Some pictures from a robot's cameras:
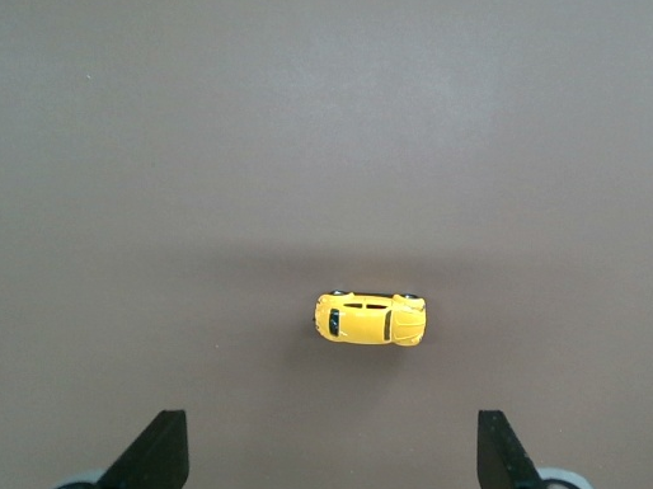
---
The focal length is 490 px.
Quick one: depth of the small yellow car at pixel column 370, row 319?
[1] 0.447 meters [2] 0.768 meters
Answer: [1] 0.447 meters
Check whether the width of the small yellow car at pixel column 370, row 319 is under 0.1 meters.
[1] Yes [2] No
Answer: [1] Yes
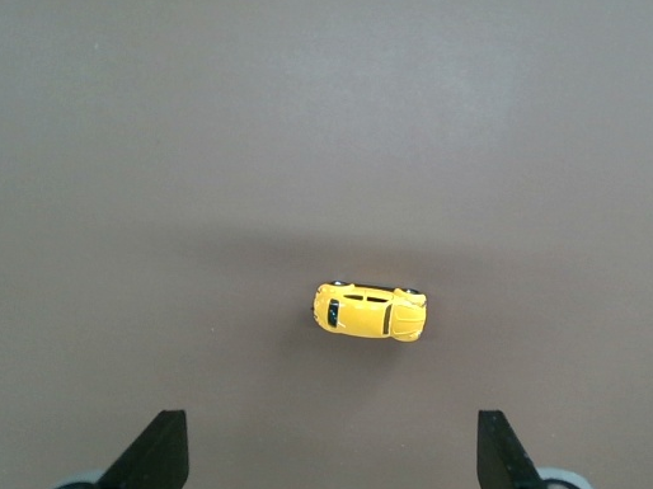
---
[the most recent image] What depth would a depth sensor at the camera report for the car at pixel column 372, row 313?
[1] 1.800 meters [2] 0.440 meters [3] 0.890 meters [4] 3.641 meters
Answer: [2] 0.440 meters
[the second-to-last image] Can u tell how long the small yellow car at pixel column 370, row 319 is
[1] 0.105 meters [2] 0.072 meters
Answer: [1] 0.105 meters
